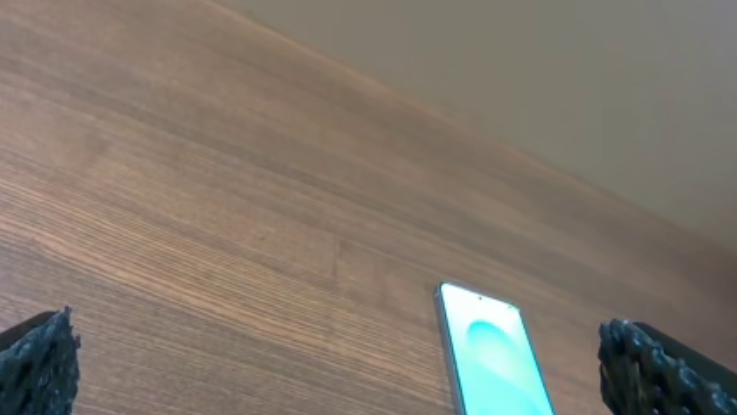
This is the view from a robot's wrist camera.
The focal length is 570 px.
Must the jaws be moved left so they line up with the phone at <503, 405>? Answer yes or no. Answer: no
Which way, up or down in the wrist camera picture, should the jaws move so they point straight at the phone at <503, 405>? Answer: Go down.
How far ahead, along the approach direction, is the phone at <503, 405> from the gripper fingers? Answer: Approx. 16.1 centimeters.
